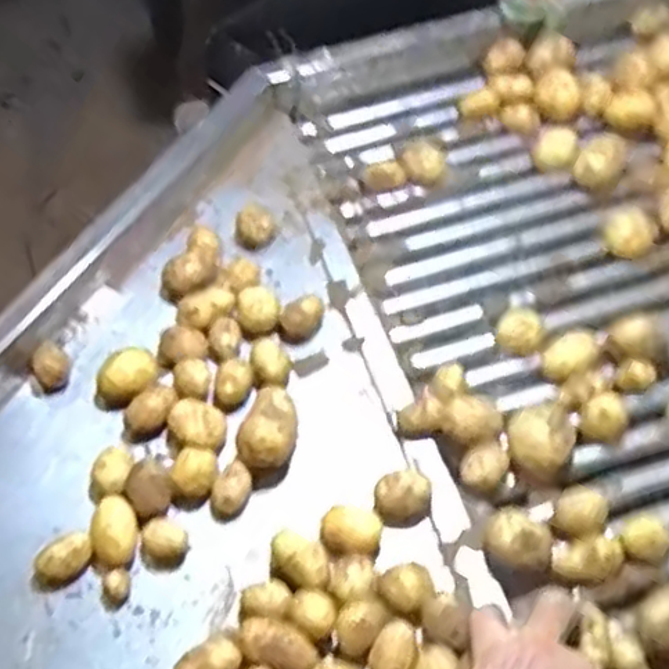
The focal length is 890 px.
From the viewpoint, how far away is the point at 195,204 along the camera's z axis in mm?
839

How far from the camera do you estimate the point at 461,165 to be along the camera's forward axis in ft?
2.790

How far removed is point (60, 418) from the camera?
28.23 inches

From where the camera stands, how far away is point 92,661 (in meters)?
0.611

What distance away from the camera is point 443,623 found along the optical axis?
57.2 centimetres

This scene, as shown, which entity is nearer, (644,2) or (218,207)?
(218,207)

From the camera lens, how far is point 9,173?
191.8 cm

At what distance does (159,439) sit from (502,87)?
1.569ft

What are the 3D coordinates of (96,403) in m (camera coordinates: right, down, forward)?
(-0.192, 0.056, 0.723)

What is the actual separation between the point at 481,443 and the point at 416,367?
0.104m

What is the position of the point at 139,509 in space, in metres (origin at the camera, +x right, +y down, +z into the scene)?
(-0.142, 0.127, 0.654)

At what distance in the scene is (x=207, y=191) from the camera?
0.843m

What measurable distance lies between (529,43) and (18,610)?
2.305 feet

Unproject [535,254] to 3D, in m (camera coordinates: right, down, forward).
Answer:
(0.178, -0.071, 0.790)

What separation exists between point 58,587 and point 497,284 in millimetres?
425

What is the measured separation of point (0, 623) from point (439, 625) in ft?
1.004

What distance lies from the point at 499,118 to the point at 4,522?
1.885 ft

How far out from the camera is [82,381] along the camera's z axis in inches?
29.12

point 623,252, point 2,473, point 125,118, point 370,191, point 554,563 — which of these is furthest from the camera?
point 125,118

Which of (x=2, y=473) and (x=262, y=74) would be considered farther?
(x=262, y=74)

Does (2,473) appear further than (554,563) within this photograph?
Yes

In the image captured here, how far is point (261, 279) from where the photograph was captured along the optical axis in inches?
30.79

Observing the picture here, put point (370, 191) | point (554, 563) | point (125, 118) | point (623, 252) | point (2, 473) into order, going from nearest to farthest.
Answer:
point (554, 563)
point (2, 473)
point (623, 252)
point (370, 191)
point (125, 118)
